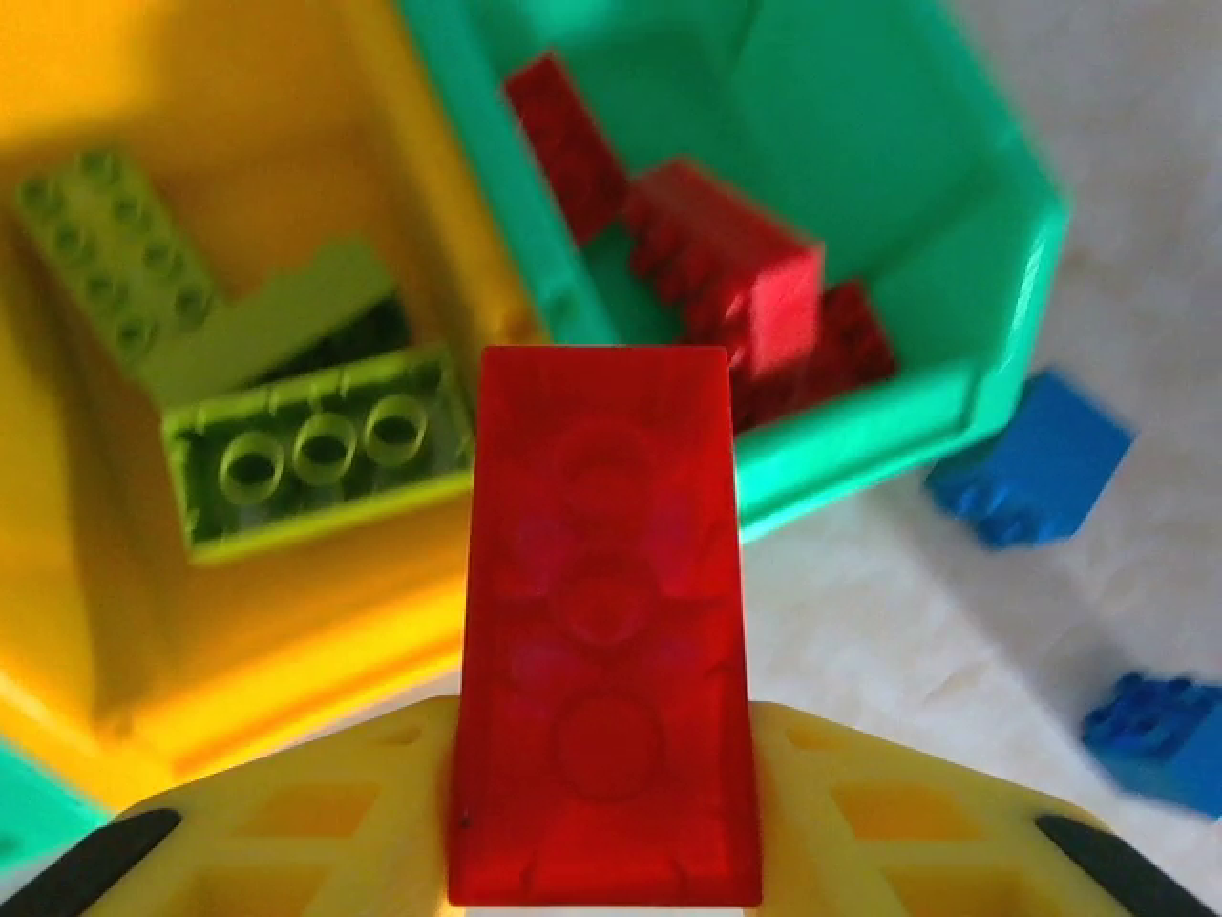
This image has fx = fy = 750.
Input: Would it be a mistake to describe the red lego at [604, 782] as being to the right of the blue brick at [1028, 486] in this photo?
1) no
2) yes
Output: 2
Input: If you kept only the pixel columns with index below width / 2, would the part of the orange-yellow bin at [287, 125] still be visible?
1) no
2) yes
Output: 2
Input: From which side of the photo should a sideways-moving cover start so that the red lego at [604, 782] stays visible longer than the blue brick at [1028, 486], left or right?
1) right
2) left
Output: 1
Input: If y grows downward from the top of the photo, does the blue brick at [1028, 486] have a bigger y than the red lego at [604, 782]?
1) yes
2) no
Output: 2
